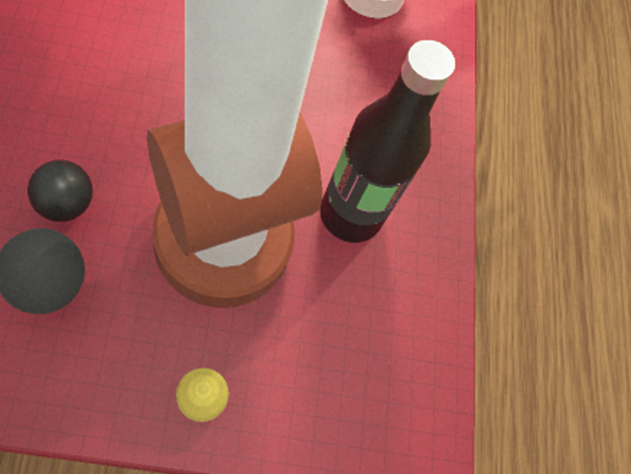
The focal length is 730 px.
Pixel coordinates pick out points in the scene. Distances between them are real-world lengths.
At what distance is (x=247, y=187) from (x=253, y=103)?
0.312 ft

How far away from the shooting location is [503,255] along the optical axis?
140.5 cm

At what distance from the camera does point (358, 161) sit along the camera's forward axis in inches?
21.14

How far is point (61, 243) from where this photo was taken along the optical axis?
545mm

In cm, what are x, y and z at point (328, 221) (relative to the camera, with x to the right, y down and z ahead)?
(1.1, -1.3, 64.1)

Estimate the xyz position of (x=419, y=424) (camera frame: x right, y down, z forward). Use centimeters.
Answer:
(8.4, 15.2, 59.9)

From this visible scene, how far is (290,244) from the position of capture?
0.604 metres

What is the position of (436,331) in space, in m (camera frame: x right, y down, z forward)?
(0.104, 0.081, 0.633)

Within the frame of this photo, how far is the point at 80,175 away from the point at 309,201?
0.207m

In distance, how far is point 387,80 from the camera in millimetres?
729

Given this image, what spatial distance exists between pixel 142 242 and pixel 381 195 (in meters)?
0.210

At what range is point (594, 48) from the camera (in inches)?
65.07

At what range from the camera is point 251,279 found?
0.585m

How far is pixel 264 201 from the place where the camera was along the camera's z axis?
0.480 metres

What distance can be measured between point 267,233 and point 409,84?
19.7 cm

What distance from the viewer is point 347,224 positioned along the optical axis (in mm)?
621
